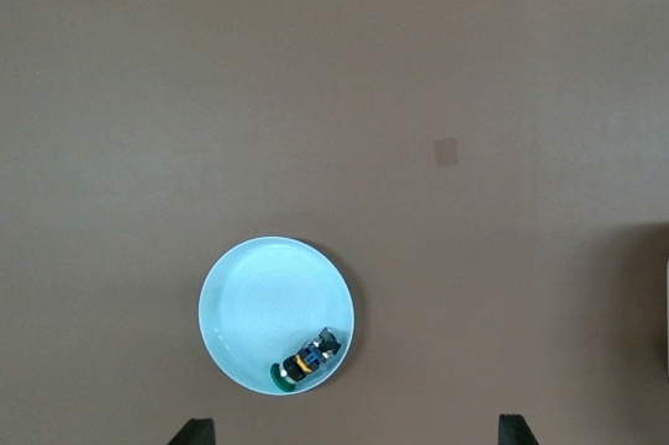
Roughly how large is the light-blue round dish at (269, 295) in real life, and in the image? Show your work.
Physical size: about 18.3 cm
Edges: (276, 237), (276, 395)
Size in pixels = 395 - 237 = 158 px
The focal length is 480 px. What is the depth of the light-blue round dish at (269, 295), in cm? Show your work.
Depth = focal length * physical size / size in pixels = 480 * 18.3 / 158 = 55.6 cm
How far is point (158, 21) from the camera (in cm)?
55.8
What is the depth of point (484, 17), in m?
0.512
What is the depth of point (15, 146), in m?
0.592
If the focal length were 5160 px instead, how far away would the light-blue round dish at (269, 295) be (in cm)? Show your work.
Depth = focal length * physical size / size in pixels = 5160 * 18.3 / 158 = 597.6 cm
